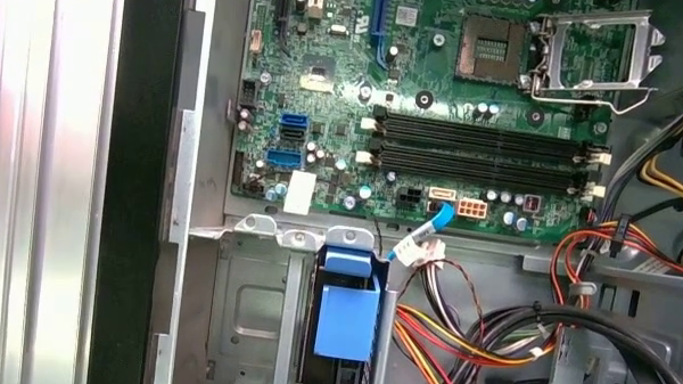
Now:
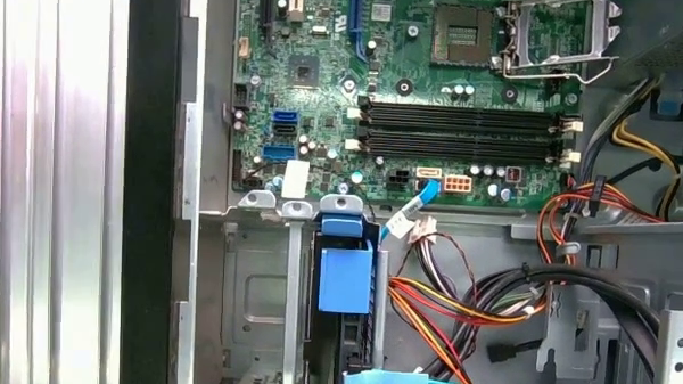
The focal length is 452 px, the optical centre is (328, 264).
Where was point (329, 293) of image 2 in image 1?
[327, 335]
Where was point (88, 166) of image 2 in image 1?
[78, 154]
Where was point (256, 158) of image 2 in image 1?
[259, 162]
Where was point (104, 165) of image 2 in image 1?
[95, 154]
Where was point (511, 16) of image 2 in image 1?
[545, 33]
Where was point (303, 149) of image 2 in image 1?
[310, 157]
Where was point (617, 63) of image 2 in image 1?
[655, 95]
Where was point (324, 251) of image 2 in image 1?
[326, 288]
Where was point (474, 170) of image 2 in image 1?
[490, 195]
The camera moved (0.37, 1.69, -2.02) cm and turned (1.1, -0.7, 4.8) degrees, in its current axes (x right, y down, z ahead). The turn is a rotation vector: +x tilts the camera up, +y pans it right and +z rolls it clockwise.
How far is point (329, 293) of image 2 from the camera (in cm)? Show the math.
Match in image 1: (327, 335)
Lens distortion: small
Corrected for the turn = (327, 335) rotated by (-1.1, 0.7, -4.8) degrees = (339, 344)
Disparity in y = 344 − 293 = 51 px
Pixels from centre = 344 − 264 = 80 px
Depth = (focal length × move down − pixels from centre × move ahead) ÷ disparity = (452 × 1.69 − 80 × (-2.02)) ÷ 51 = (763.88 − (-161.6)) ÷ 51 = 925.48 ÷ 51 = 18.1 cm
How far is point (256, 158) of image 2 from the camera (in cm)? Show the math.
Match in image 1: (259, 162)
Lens distortion: small
Corrected for the turn = (259, 162) rotated by (-1.1, 0.7, -4.8) degrees = (257, 177)
Disparity in y = 177 − 158 = 19 px
Pixels from centre = 177 − 264 = -87 px
Depth = (focal length × move down − pixels from centre × move ahead) ÷ disparity = (452 × 1.69 − (-87) × (-2.02)) ÷ 19 = (763.88 − 175.74) ÷ 19 = 588.14 ÷ 19 = 31.0 cm
